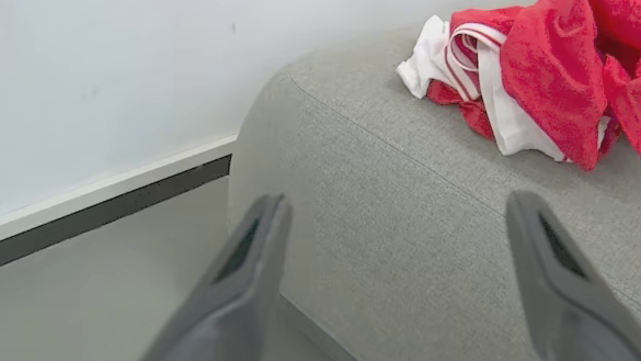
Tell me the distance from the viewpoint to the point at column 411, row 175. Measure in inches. Approximately 17.5 inches
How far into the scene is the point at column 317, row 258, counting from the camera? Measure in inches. Approximately 20.5 inches
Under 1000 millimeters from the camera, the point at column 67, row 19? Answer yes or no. Yes
